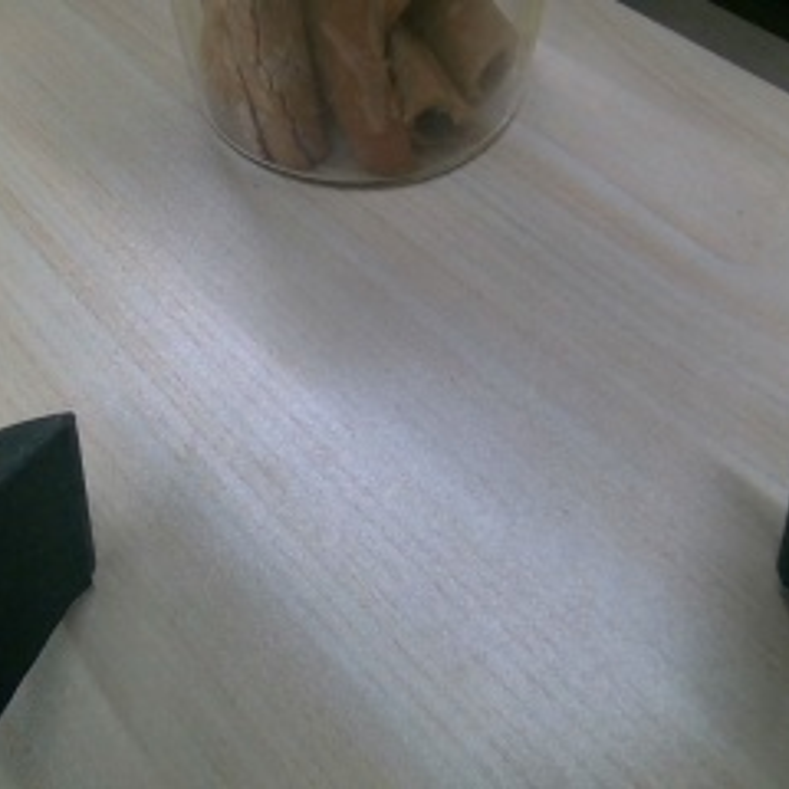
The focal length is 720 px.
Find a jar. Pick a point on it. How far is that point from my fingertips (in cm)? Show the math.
Where the fingertips would meet: at (426, 435), depth ~ 11.2 cm
Jar: at (359, 90), depth ~ 11.1 cm
Ahead = object depth - fingertip depth = 11.1 - 11.2 = -0.1 cm
Right of the fingertips ~ -1.0 cm
Down from the fingertips ~ -5.4 cm
Straight-line distance = sqrt(ahead**2 + right**2 + down**2) = sqrt((-0.1)**2 + (-1.0)**2 + (-5.4)**2) = 5.5 cm
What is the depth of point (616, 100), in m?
0.137
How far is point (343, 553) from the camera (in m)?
0.097
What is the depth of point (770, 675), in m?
0.090
